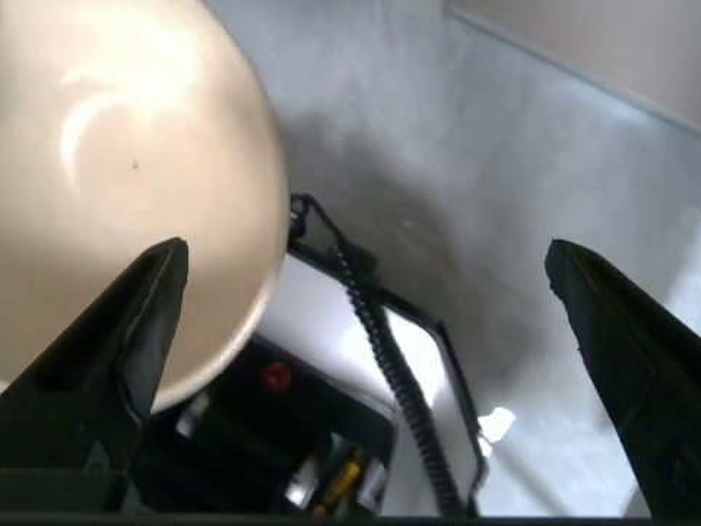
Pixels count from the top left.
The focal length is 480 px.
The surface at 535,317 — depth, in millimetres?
Roughly 631 millimetres.
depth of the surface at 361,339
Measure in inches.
17.7 inches, roughly.
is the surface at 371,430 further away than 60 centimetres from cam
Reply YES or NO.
NO.
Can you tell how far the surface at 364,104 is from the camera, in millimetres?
644 millimetres, roughly.
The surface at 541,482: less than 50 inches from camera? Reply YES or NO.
YES.
